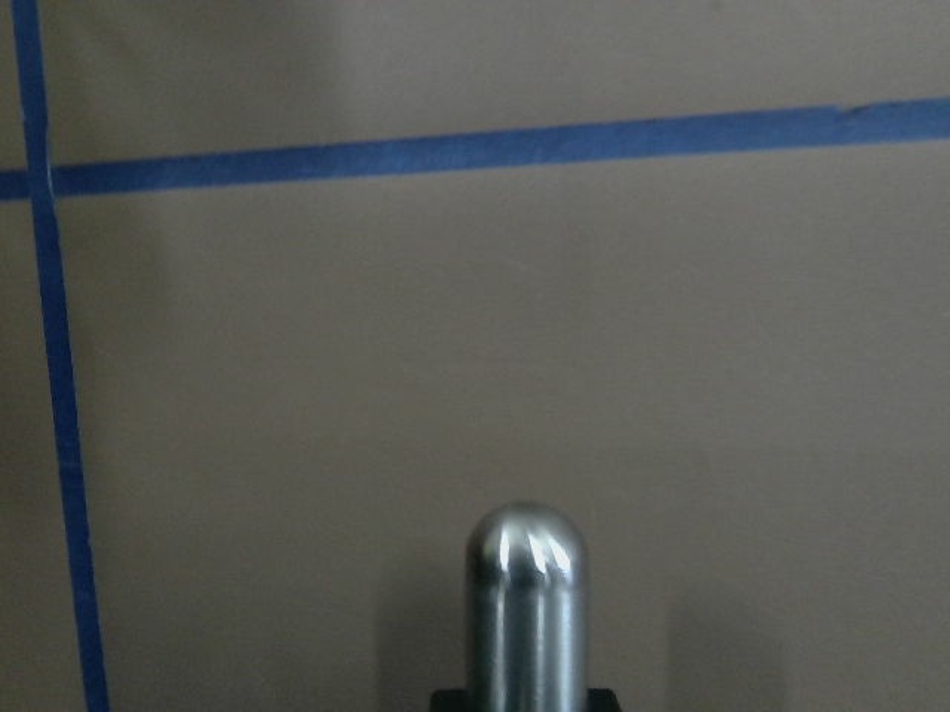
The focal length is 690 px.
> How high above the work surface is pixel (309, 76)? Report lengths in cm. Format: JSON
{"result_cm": 0.0}
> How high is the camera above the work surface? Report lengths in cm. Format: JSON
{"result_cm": 18.9}
